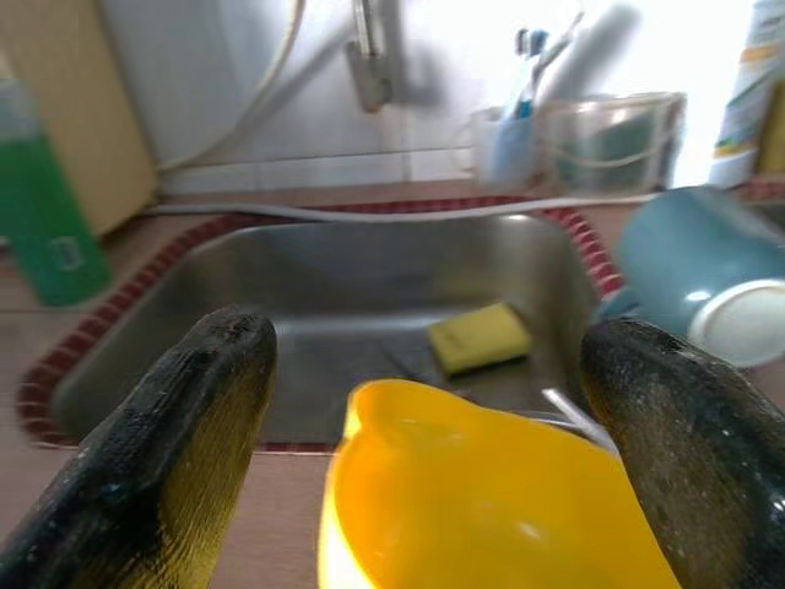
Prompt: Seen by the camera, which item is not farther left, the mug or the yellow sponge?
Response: the mug

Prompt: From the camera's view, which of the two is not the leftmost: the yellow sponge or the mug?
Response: the mug

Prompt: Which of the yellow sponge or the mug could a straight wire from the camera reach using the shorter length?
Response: the mug

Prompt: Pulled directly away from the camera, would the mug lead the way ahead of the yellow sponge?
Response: no

